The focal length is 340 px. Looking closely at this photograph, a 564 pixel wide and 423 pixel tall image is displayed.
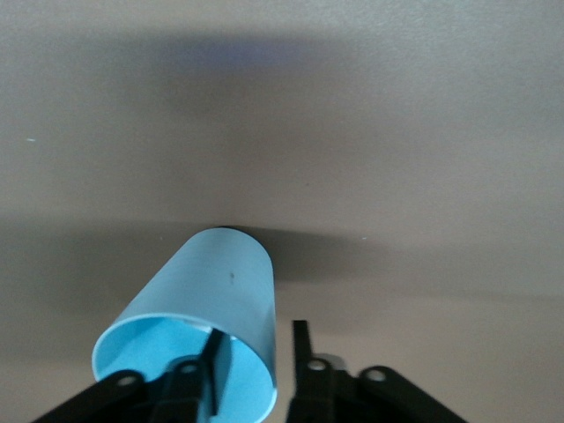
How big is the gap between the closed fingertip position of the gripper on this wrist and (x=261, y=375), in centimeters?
1.8

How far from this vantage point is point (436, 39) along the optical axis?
5.86 inches

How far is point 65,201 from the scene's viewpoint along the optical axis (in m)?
0.201

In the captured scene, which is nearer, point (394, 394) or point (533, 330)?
point (394, 394)

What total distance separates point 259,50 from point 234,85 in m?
0.020

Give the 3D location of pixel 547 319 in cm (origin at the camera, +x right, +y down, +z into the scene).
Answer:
(16.6, 6.7, 21.3)

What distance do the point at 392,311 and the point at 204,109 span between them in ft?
0.547

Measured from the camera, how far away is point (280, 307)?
0.225 metres

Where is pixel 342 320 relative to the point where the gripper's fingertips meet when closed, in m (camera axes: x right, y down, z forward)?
(0.049, 0.012, 0.062)

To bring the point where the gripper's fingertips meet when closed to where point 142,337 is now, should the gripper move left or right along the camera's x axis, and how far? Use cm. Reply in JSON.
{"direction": "left", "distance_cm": 6.0}

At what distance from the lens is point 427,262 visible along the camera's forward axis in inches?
7.89

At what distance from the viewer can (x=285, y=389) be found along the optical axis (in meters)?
0.262

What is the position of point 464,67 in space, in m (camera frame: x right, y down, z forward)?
(0.082, -0.066, 0.153)

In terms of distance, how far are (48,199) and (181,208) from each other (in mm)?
81

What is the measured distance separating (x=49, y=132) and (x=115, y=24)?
0.232 feet

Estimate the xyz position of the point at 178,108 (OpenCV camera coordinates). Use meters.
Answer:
(-0.053, -0.052, 0.171)

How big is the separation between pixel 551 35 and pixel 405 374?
21.9cm

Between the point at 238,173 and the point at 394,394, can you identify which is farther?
the point at 238,173

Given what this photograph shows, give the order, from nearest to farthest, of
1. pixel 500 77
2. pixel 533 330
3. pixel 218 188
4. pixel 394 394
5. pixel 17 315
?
pixel 394 394 → pixel 500 77 → pixel 218 188 → pixel 533 330 → pixel 17 315

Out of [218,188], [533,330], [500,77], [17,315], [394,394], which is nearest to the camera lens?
[394,394]

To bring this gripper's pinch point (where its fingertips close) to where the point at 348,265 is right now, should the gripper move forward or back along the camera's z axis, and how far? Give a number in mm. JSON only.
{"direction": "forward", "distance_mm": 42}

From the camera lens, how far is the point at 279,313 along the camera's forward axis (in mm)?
227

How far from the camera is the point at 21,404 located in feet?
0.977

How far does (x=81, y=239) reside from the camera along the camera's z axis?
212mm

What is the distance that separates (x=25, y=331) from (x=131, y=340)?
160mm

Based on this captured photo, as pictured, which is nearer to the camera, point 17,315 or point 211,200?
point 211,200

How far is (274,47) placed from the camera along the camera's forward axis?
0.155 metres
